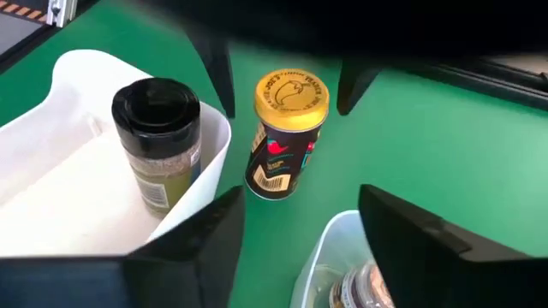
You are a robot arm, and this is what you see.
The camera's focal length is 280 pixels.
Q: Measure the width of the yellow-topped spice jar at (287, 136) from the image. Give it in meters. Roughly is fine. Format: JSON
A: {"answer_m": 0.04}
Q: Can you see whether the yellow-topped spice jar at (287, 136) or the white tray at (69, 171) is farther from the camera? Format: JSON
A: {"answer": "white tray"}
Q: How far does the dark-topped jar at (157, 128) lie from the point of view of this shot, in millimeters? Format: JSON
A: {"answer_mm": 140}
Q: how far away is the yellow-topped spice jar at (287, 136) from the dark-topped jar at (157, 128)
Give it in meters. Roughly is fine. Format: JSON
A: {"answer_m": 0.08}
